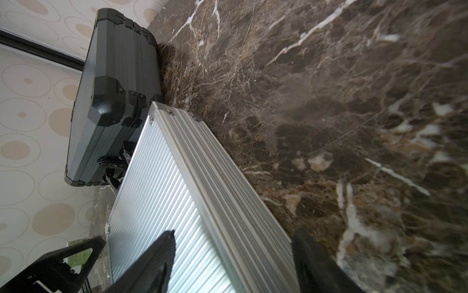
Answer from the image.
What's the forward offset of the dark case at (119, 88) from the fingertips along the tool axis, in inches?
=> Around 7 in.
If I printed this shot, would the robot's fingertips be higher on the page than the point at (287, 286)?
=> Yes.
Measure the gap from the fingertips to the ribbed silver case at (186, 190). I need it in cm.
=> Around 5 cm.
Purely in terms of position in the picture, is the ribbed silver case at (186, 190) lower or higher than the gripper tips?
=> Higher.
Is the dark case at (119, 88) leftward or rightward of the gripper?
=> Left.
